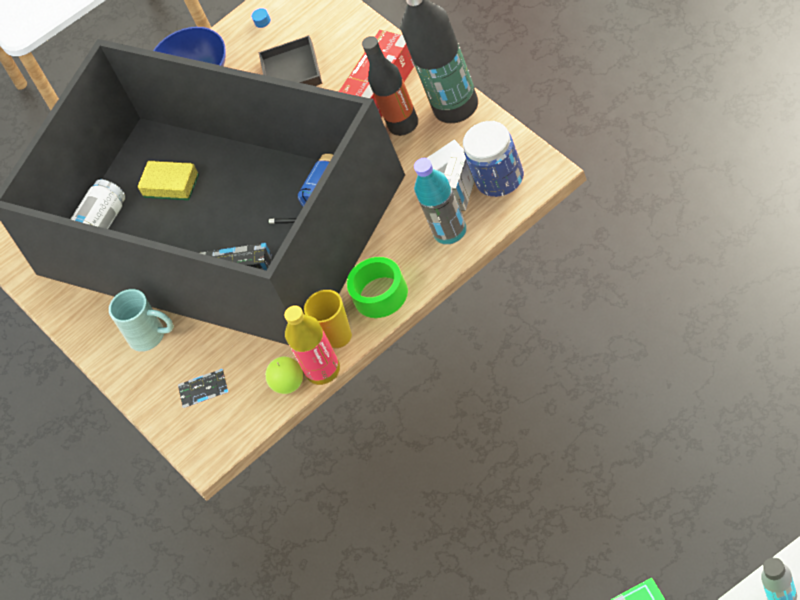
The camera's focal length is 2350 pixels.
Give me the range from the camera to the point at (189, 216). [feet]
14.3 feet
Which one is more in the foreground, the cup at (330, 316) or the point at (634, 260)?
the cup at (330, 316)
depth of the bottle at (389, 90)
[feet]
13.9 feet
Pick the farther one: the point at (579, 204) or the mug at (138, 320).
the point at (579, 204)
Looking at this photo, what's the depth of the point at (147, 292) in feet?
13.9 feet
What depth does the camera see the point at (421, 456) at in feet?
15.4 feet
